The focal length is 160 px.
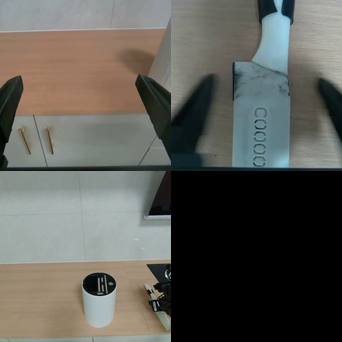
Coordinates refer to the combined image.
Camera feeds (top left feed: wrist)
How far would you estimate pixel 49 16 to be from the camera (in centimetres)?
81.7

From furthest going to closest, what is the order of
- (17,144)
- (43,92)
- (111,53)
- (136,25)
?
(136,25)
(111,53)
(17,144)
(43,92)

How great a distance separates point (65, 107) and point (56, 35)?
51.3cm

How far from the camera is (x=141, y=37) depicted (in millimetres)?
819

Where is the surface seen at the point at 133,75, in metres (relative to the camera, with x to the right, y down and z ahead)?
(0.162, -0.035, 0.554)

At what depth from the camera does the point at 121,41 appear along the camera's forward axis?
2.525 ft

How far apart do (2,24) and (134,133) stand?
848mm

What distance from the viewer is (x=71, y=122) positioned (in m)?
0.457

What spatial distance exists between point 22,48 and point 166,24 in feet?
2.617

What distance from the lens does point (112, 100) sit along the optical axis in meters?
0.452

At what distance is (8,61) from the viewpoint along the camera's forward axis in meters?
0.596

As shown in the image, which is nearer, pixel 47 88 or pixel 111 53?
pixel 47 88

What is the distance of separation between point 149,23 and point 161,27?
74mm

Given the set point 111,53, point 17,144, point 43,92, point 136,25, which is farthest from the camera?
point 136,25

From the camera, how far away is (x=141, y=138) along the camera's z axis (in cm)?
57.3

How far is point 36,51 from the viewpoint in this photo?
664mm

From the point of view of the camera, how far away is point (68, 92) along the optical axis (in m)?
0.469

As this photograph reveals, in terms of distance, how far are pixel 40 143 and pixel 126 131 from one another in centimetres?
30.6

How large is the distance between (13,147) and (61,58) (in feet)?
1.285

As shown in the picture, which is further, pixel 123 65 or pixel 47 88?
pixel 123 65

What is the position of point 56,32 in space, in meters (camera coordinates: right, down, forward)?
(-0.163, -0.292, 0.844)

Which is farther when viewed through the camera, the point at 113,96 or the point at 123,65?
the point at 123,65

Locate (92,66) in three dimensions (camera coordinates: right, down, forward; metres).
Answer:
(0.023, -0.072, 0.587)
